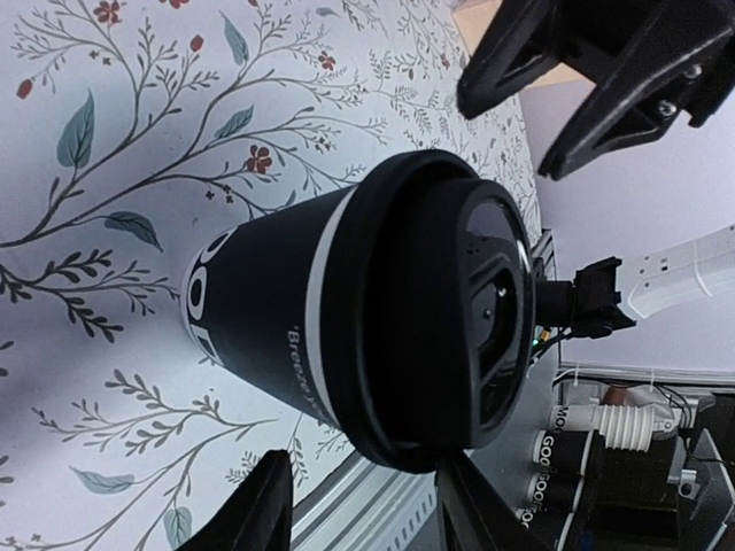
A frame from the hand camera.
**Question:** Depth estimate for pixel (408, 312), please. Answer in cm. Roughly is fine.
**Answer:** 7 centimeters

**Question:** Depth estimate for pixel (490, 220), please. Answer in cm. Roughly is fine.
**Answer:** 10 centimeters

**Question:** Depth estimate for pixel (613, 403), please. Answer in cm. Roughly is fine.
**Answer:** 66 centimeters

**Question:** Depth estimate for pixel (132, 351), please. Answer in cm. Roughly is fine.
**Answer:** 13 centimeters

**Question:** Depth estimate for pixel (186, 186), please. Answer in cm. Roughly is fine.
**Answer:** 15 centimeters

